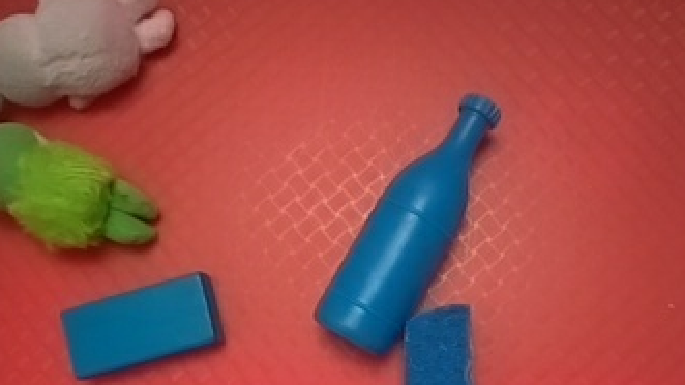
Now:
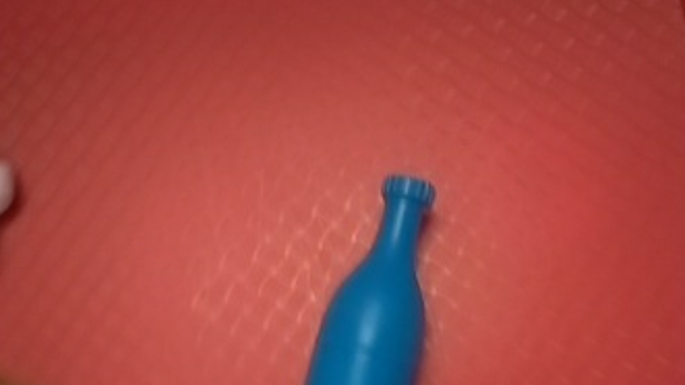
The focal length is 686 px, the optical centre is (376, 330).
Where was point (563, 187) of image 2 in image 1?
[602, 145]
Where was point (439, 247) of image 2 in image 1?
[491, 165]
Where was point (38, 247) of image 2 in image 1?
[180, 81]
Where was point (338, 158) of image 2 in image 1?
[431, 75]
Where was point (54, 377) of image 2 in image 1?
[165, 183]
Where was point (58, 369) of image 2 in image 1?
[170, 178]
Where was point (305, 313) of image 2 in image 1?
[372, 186]
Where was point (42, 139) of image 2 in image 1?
[206, 1]
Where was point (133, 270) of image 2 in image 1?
[249, 118]
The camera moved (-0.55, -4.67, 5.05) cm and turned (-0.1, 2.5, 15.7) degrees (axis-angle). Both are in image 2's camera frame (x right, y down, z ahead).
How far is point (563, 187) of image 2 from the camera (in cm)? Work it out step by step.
In image 1: (602, 145)
Lens distortion: small
Without the rotation = (602, 145) rotated by (0.1, -2.5, -15.7) degrees = (512, 96)
Shift in y = 96 - 187 = -91 px
Pixels from centre = 96 - 330 = -234 px
Depth = (focal length * move down - pixels from centre * move ahead) / shift = (686 * (-4.67) - (-234) * 5.05) / (-91) = (-3203.62 - (-1181.7)) / (-91) = -2021.92 / (-91) = 22.2 cm
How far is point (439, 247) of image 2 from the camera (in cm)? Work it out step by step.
In image 1: (491, 165)
Lens distortion: small
Without the rotation = (491, 165) rotated by (0.1, -2.5, -15.7) degrees = (412, 144)
Shift in y = 144 - 247 = -103 px
Pixels from centre = 144 - 330 = -186 px
Depth = (focal length * move down - pixels from centre * move ahead) / shift = (686 * (-4.67) - (-186) * 5.05) / (-103) = (-3203.62 - (-939.3)) / (-103) = -2264.32 / (-103) = 22.0 cm
